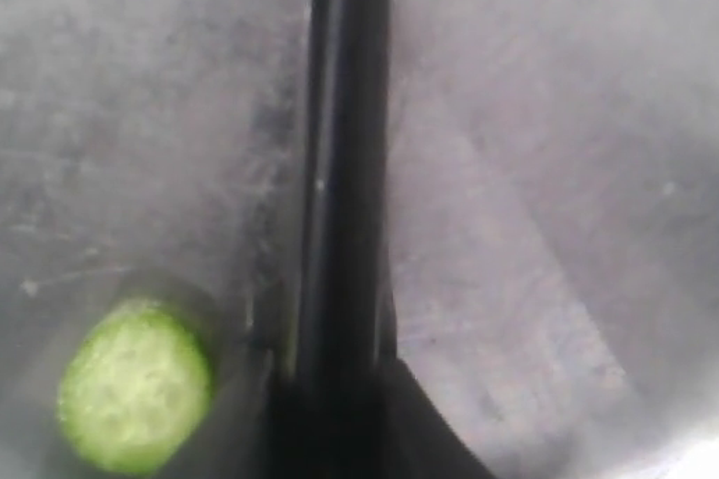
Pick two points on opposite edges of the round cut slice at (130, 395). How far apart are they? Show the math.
Real span ≈ 2.9 cm
Endpoints: (82, 458), (193, 315)
Apparent span = √((193 − 82)² + (458 − 315)²) = 181 px
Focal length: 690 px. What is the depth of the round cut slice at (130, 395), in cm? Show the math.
Depth = focal length × real span / apparent span = 690 × 2.9 / 181 = 11.1 cm
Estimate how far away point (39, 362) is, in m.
0.116
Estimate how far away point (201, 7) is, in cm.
10.2
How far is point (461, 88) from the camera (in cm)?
10.7
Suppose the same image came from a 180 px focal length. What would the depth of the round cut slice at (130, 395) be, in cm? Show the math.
Depth = focal length × real span / apparent span = 180 × 2.9 / 181 = 2.9 cm
